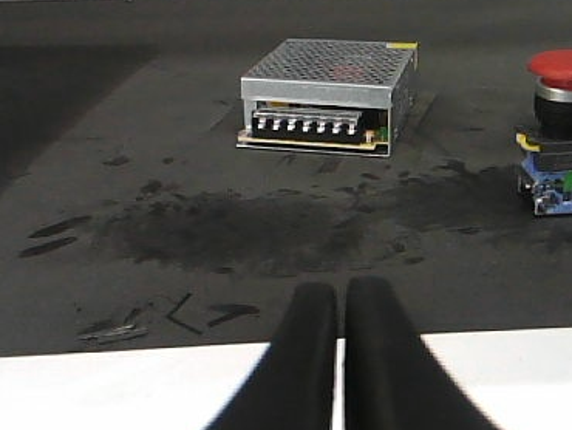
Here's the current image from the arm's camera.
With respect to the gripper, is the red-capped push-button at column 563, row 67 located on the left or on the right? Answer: Right for the red-capped push-button at column 563, row 67.
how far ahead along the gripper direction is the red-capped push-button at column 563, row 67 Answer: The red-capped push-button at column 563, row 67: 24.5 centimeters.
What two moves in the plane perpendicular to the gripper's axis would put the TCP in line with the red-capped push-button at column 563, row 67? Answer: The gripper should go 10.8 centimeters to the right and 2.8 centimeters down.
